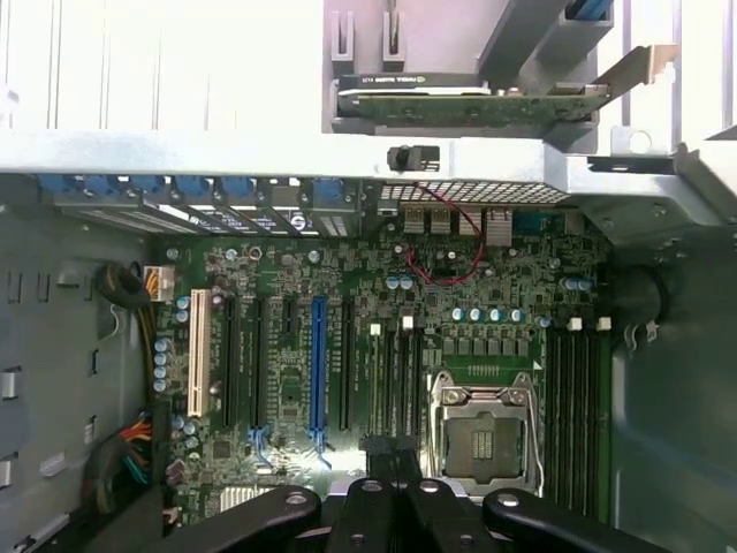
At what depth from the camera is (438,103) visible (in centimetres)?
27.1

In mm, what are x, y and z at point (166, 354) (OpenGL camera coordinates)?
(-142, -51, -319)

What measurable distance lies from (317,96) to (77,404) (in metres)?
0.257

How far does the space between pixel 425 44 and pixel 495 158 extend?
0.200m

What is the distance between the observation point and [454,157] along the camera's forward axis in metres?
0.175

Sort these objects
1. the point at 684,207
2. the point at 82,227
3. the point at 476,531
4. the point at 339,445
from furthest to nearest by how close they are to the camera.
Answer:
the point at 339,445 → the point at 82,227 → the point at 684,207 → the point at 476,531

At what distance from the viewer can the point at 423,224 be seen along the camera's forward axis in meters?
0.311

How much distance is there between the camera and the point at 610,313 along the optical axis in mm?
326

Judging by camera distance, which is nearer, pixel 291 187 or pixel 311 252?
pixel 291 187

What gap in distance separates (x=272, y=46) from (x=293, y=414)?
27.2 cm

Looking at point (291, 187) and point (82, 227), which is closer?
point (291, 187)

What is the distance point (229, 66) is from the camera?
1.106 ft

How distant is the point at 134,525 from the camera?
0.854ft

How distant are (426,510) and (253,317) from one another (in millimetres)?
252

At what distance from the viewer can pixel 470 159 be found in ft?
0.575

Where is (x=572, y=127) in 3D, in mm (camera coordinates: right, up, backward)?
(140, 105, -307)

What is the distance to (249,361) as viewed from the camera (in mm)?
324

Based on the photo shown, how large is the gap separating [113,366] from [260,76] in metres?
0.229

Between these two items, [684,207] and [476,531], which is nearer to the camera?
[476,531]

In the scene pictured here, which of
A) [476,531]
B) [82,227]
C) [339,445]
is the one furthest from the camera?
[339,445]

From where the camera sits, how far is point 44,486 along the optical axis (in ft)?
0.736

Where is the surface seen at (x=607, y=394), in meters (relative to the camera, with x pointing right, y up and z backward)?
(0.173, -0.081, -0.324)

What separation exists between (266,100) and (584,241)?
25.6cm
